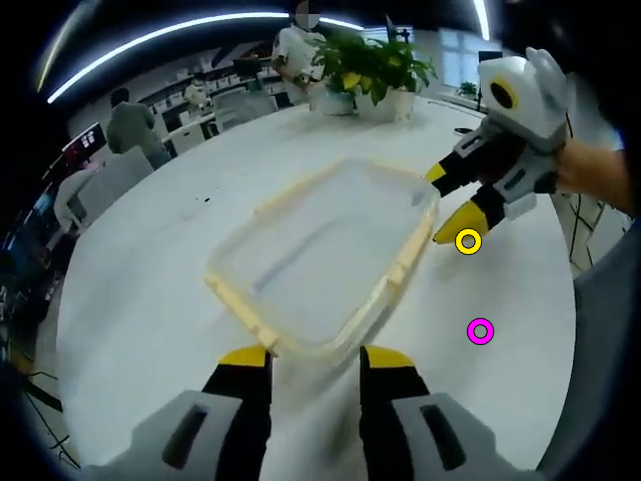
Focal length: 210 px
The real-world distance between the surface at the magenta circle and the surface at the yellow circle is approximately 10.9 cm.
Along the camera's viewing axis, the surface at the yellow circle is 19.9 cm out.
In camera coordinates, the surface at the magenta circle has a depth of 13.1 cm.
